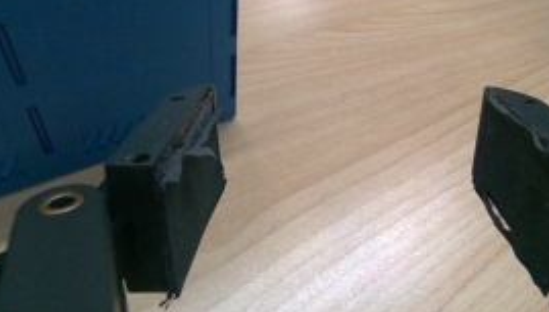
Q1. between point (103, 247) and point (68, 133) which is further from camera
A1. point (68, 133)

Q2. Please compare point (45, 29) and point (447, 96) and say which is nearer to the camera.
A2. point (45, 29)

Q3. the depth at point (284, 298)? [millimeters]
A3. 170 millimetres

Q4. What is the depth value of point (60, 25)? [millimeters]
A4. 156 millimetres

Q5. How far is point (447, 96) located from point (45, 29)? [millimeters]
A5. 212 millimetres

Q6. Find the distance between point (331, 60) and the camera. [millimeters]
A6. 277 millimetres

